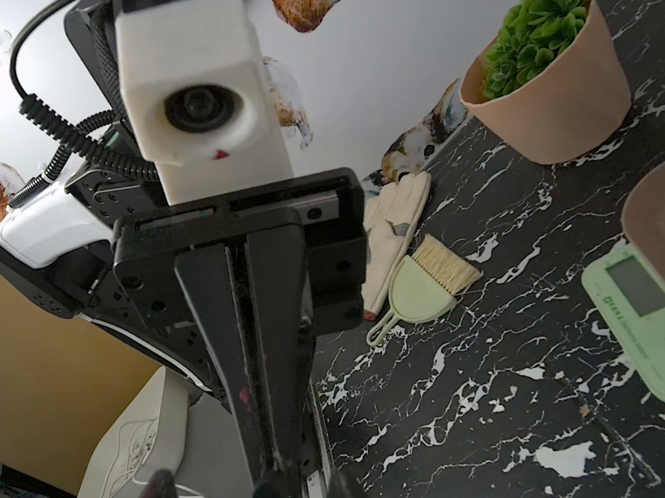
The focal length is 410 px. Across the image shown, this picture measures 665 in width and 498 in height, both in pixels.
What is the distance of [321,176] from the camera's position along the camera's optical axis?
0.514ft

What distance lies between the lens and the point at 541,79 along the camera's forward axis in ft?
1.470

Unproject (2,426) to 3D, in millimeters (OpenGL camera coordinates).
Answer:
(-979, -495, -1053)

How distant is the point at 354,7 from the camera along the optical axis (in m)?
0.683

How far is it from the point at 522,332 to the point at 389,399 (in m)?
0.166

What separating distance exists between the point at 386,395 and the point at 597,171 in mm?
322

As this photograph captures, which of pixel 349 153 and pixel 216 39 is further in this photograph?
pixel 349 153

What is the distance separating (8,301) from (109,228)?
986mm

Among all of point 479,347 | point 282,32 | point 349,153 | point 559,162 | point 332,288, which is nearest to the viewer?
point 332,288

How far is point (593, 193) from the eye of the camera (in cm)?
48.6

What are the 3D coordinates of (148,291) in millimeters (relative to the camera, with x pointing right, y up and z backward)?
(-66, -14, -138)

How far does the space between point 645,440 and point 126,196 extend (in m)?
0.389

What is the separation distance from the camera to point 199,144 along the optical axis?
0.100 meters

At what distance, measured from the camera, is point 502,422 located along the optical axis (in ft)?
1.354

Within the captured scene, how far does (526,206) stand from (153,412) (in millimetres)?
778

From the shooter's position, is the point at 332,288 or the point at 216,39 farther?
the point at 332,288

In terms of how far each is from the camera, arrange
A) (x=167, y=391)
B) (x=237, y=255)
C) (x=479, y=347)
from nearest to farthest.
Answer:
(x=237, y=255), (x=479, y=347), (x=167, y=391)

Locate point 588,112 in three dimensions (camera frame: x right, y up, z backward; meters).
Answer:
(0.254, 0.130, -0.483)

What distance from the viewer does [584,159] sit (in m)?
0.519

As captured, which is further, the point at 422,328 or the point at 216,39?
the point at 422,328

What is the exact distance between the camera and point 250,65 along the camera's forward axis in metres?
0.086

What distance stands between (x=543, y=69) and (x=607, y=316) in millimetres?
238

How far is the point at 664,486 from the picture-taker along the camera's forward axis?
319mm
